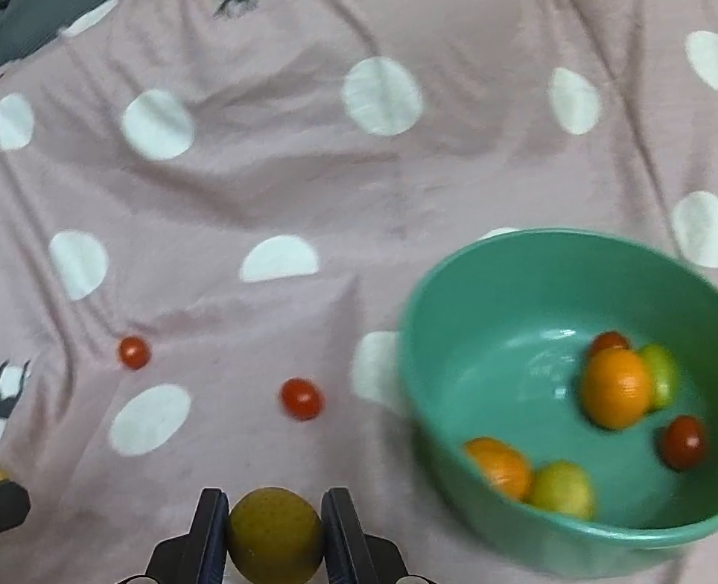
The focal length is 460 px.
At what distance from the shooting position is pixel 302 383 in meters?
0.280

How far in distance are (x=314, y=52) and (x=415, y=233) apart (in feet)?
0.607

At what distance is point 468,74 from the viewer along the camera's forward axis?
378 mm

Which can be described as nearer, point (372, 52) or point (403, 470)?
point (403, 470)

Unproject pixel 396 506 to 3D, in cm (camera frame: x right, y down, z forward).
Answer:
(1.9, 9.4, 18.9)

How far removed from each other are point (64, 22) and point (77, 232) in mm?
362

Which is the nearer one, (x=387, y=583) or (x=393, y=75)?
(x=387, y=583)

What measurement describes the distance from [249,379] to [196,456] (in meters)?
0.073

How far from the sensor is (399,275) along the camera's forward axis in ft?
1.260

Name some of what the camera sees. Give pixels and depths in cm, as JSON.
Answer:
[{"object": "yellow-brown round fruit", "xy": [274, 538], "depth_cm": 9.5}, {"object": "green bowl", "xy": [464, 334], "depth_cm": 27.3}]

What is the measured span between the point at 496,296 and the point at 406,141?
0.184 metres

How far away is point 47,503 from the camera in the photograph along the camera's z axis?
0.242 m

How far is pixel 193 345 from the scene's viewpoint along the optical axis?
0.368m

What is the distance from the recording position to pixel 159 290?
38.0 cm

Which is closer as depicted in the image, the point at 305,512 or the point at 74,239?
the point at 305,512

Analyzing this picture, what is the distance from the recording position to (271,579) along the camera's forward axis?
0.310ft

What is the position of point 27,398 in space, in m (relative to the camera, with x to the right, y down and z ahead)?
(-0.269, 0.077, 0.297)

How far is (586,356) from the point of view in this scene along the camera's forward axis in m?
0.274
